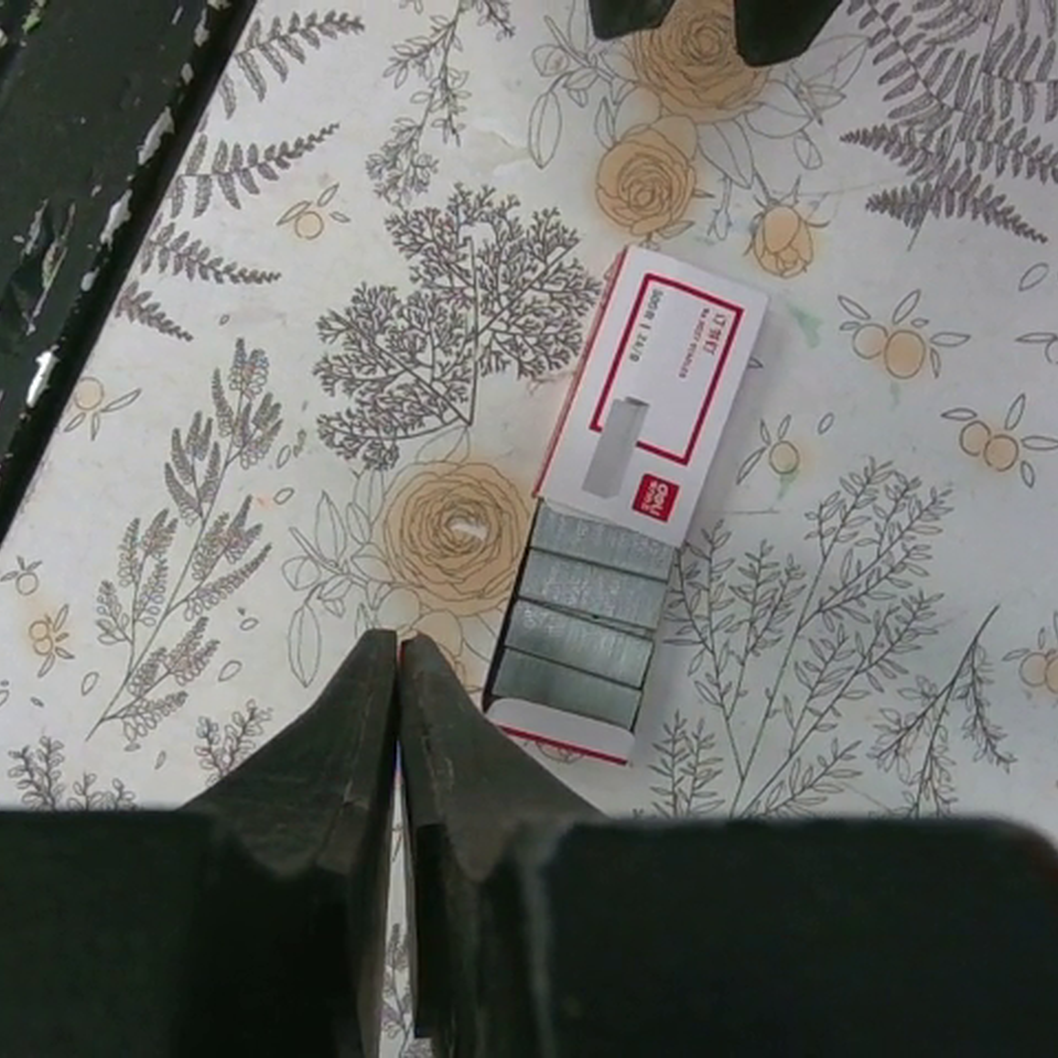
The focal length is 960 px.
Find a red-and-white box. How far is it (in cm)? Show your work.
Location: (682, 318)
Opposite edges: (607, 518), (697, 269)
Size in pixels = √((697 - 607)² + (518 - 269)²) = 265 px
True size ≈ 6.7 cm
Distance = focal length × true size / size in pixels = 960 × 6.7 / 265 = 24.3 cm
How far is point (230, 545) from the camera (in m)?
0.25
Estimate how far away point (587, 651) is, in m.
0.24
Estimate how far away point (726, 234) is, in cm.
25.2
